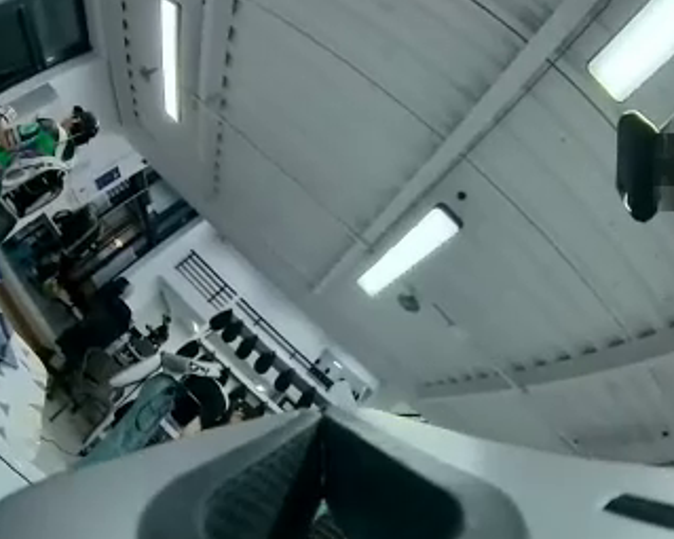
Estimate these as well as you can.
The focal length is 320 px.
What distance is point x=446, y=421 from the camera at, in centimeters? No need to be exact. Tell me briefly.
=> The camera sees point x=446, y=421 at a depth of 433 centimeters.
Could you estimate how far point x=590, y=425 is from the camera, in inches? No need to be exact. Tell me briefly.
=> Relative to the camera, point x=590, y=425 sits at a depth of 102 inches.
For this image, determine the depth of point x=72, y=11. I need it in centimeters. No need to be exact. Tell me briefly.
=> In camera coordinates, point x=72, y=11 has a depth of 225 centimeters.
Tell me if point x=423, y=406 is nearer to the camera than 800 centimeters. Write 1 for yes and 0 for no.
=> 1
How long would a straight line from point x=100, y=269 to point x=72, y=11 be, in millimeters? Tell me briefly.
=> From point x=100, y=269 to point x=72, y=11 it is 4207 millimeters.
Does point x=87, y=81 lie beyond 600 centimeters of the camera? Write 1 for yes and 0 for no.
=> 0
